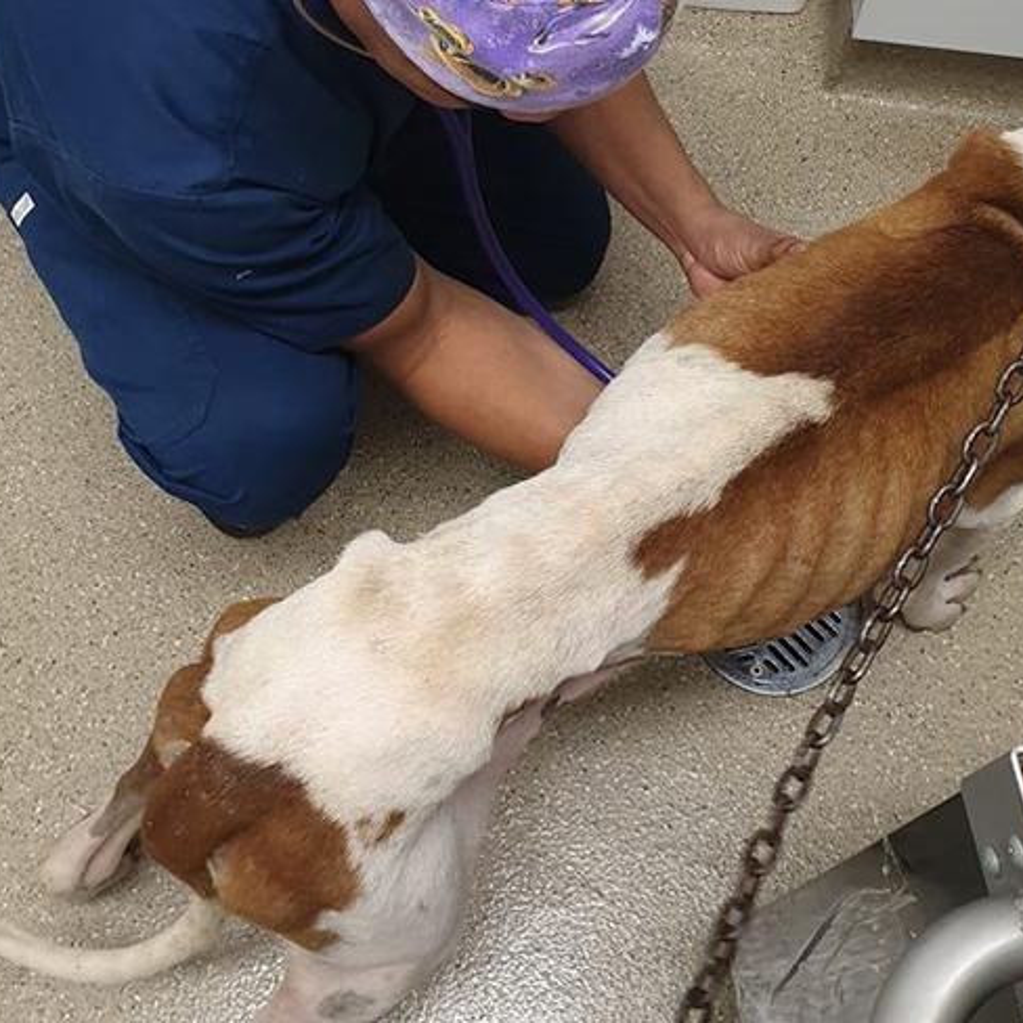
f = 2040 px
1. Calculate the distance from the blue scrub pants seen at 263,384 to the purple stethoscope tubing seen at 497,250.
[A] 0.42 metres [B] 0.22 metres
B
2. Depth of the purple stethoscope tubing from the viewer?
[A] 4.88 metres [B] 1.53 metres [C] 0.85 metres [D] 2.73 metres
B
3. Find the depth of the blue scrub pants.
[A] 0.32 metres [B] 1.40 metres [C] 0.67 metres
B
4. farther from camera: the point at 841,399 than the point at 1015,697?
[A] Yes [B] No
B
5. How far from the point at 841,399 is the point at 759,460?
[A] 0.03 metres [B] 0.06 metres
B
